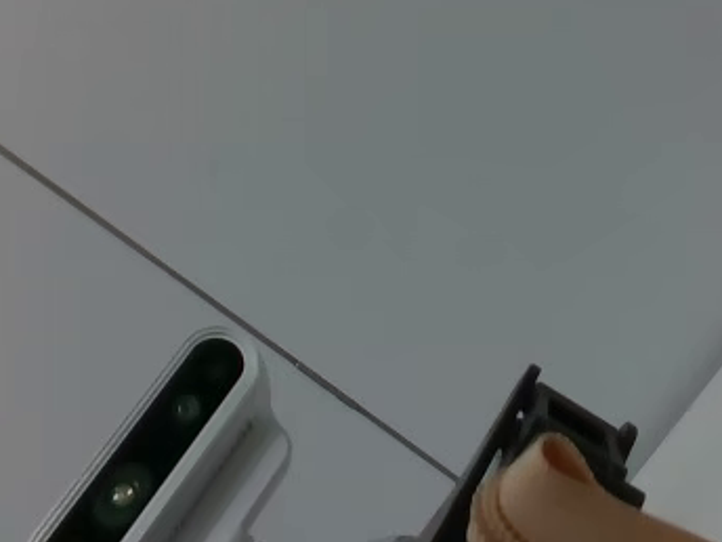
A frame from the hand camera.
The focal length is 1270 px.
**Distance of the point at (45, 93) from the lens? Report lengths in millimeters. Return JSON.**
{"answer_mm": 705}

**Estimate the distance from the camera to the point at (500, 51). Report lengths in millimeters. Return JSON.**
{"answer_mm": 728}

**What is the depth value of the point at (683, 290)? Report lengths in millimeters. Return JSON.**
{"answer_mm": 766}

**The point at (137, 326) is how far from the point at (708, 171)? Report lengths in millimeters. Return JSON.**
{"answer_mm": 348}

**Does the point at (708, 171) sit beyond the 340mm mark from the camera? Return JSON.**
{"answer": true}

